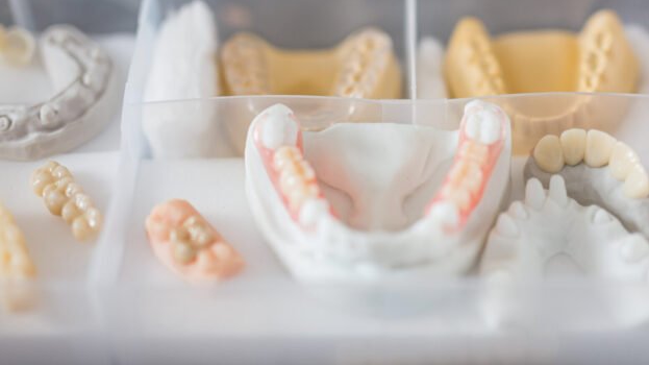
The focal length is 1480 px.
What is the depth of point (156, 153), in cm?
41.3
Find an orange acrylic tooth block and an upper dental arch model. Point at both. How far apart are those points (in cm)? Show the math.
Orange acrylic tooth block: pixel (190, 244), depth ≈ 37.6 cm
Upper dental arch model: pixel (382, 189), depth ≈ 38.5 cm
Offset in the image plane ≈ 5.1 cm
Depth offset = 38.5 - 37.6 = 0.9 cm
Distance = sqrt(offset in the image plane^2 + depth offset^2) = sqrt(5.1^2 + 0.9^2) = 5.2 cm
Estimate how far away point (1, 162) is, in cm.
41.6
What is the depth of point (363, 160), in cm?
39.0
